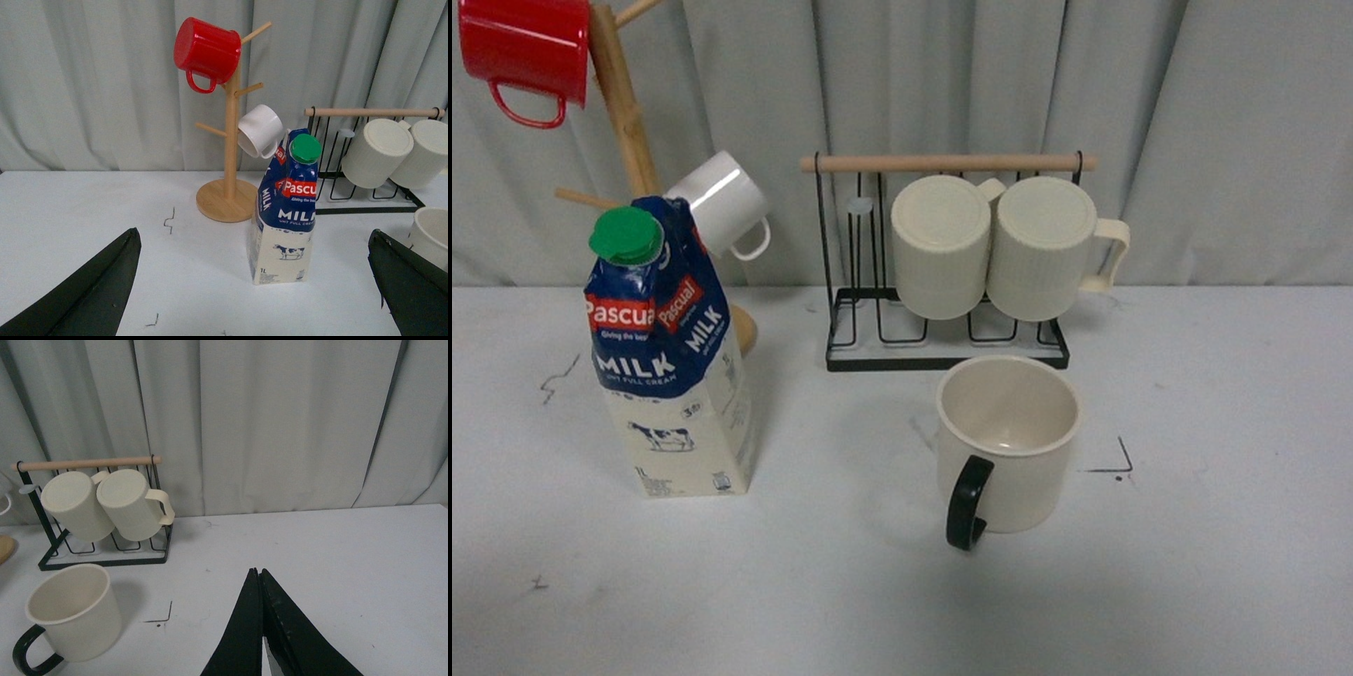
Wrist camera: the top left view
- TCP lateral offset to the milk at (286, 210): right by 59mm
- forward distance from the fingertips along the approach axis to the milk at (286, 210): 161mm
